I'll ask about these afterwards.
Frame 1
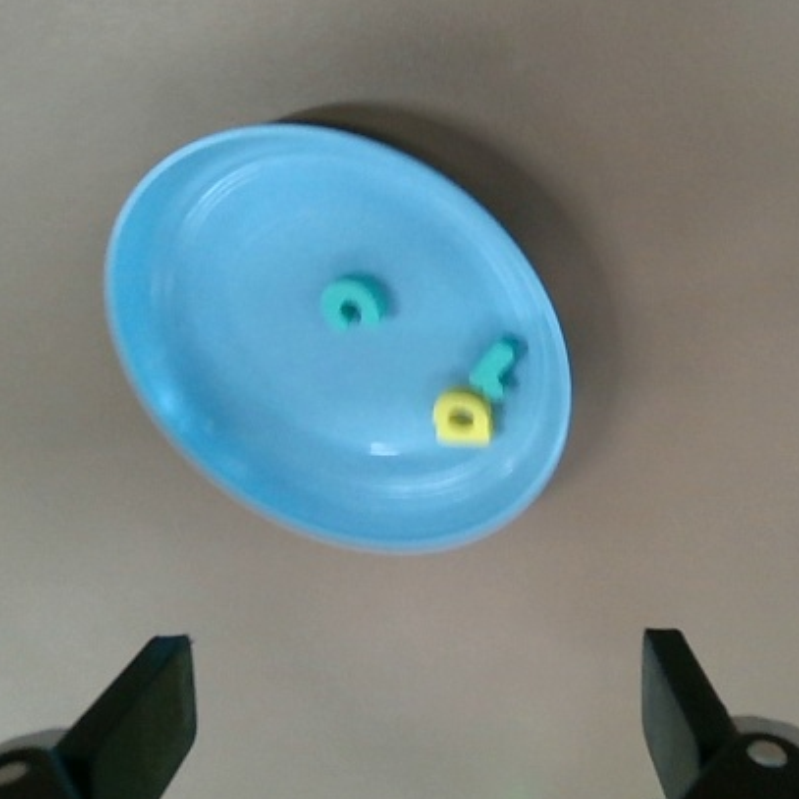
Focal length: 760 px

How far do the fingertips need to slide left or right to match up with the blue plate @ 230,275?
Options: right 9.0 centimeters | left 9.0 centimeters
left 9.0 centimeters
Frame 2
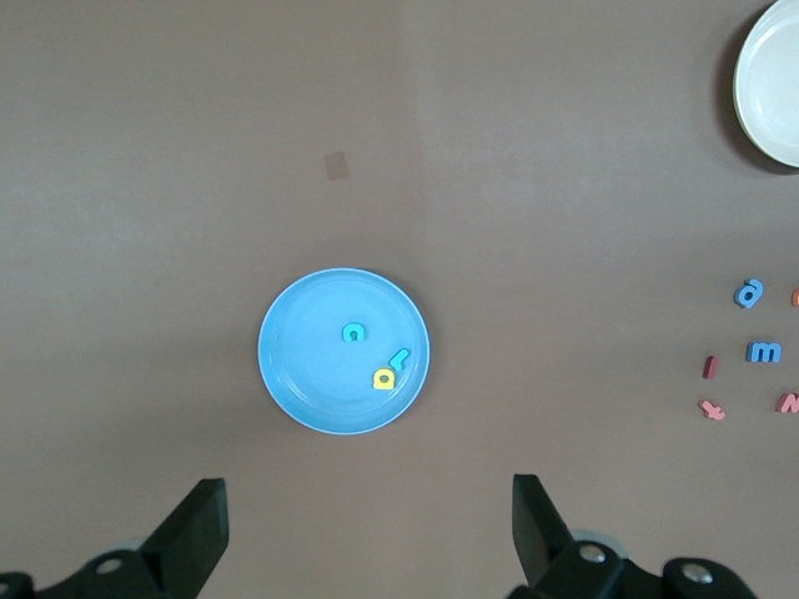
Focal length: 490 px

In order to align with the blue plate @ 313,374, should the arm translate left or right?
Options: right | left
left
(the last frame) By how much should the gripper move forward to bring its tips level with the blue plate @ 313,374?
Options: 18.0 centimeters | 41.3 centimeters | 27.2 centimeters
41.3 centimeters
